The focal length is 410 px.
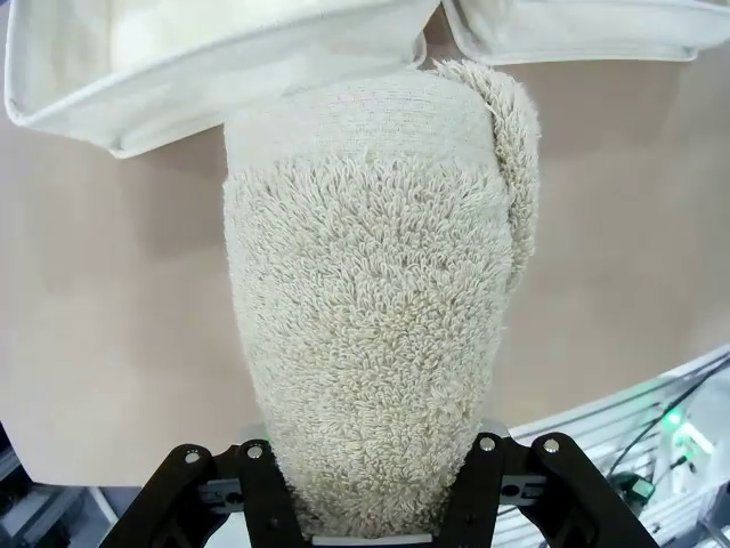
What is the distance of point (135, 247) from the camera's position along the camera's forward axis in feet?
1.06

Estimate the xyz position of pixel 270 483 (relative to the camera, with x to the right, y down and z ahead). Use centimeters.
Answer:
(-2.2, 4.9, 9.0)

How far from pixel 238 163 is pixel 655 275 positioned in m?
0.40

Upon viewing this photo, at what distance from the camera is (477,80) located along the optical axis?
87 millimetres

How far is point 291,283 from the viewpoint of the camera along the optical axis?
0.08 metres

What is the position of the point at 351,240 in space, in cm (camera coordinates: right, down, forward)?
(-0.2, -0.8, 8.0)

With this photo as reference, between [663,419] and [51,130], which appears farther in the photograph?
[663,419]

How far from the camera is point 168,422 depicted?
350 millimetres

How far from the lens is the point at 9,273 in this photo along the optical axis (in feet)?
1.07

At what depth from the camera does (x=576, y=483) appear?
0.09 m

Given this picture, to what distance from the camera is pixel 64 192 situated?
31.5 cm

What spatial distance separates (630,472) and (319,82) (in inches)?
27.20

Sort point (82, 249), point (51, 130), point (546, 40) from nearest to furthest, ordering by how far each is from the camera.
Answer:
point (51, 130) < point (546, 40) < point (82, 249)

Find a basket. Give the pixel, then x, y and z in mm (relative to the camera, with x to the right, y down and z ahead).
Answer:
(172, 103), at (-130, -120, 244)

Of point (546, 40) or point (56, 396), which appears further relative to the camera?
point (56, 396)

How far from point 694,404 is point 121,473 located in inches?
31.64

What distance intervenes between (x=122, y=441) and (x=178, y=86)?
0.34 m

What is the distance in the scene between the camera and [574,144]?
0.31m
